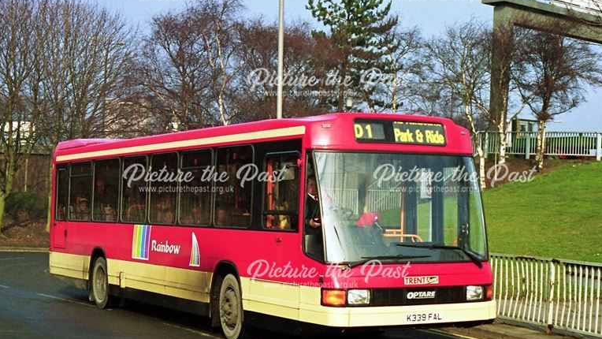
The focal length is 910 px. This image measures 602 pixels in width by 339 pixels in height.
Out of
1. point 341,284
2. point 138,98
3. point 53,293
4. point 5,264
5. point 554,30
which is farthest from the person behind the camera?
point 138,98

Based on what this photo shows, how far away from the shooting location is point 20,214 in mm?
52584

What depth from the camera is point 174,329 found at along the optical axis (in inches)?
566

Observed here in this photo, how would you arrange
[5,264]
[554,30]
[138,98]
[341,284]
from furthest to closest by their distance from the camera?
[138,98], [554,30], [5,264], [341,284]

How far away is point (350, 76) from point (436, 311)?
5439 cm

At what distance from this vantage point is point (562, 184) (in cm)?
3788

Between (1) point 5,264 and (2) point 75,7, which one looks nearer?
(1) point 5,264

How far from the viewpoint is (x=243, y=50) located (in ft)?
169

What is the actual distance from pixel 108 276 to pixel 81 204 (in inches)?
85.1

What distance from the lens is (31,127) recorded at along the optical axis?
45.9 m

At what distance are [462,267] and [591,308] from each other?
2579mm

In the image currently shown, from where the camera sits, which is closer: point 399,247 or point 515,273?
point 399,247

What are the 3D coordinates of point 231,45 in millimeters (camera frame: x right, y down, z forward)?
(-3899, -6948, 50946)

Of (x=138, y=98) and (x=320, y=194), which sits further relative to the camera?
(x=138, y=98)

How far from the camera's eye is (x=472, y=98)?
48.1m

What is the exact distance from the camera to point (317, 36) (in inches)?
2520

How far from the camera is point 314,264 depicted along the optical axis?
1093 cm

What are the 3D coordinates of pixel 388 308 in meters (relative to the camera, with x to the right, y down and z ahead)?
(1.05, 1.68, 10.88)

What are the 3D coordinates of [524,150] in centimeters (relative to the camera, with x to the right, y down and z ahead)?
(1130, -98, 4548)

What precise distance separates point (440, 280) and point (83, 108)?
37.3m

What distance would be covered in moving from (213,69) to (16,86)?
413 inches

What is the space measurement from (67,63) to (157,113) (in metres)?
6.20

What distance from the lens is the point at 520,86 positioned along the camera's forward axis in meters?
47.3
